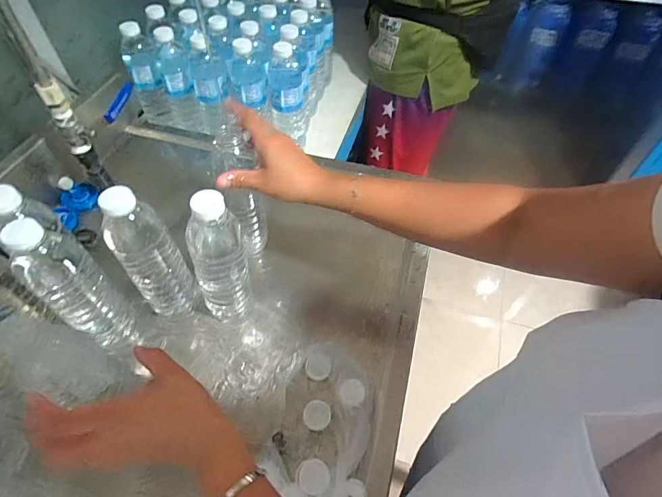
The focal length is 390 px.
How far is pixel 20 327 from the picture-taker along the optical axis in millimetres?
296

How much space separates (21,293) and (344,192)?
339mm

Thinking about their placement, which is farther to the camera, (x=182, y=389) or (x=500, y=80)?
(x=500, y=80)

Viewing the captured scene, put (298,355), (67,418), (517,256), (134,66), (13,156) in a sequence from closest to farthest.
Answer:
(67,418), (517,256), (298,355), (13,156), (134,66)

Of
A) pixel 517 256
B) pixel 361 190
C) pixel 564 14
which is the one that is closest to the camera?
pixel 517 256

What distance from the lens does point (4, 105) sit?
24.61 inches

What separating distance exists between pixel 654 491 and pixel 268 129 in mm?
432

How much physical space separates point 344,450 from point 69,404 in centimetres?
27.3

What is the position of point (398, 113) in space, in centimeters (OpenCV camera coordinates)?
(16.2, -32.2, 92.8)

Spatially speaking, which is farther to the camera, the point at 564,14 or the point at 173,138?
the point at 564,14

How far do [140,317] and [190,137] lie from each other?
1.246ft

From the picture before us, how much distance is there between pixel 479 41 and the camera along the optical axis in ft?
2.71

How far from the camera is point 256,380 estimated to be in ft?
1.58

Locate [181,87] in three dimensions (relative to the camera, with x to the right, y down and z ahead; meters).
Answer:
(-0.275, -0.296, 0.717)

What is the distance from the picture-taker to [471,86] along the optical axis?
3.031 ft

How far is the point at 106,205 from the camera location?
37.7 cm

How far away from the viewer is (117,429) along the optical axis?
11.84 inches

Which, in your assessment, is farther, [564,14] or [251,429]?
[564,14]

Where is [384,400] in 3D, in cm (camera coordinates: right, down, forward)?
(6.4, 18.2, 46.6)

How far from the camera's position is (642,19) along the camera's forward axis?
5.684ft

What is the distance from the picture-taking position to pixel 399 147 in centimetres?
99.3

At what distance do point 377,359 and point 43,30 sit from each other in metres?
0.71

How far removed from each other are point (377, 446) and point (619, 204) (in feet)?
1.10
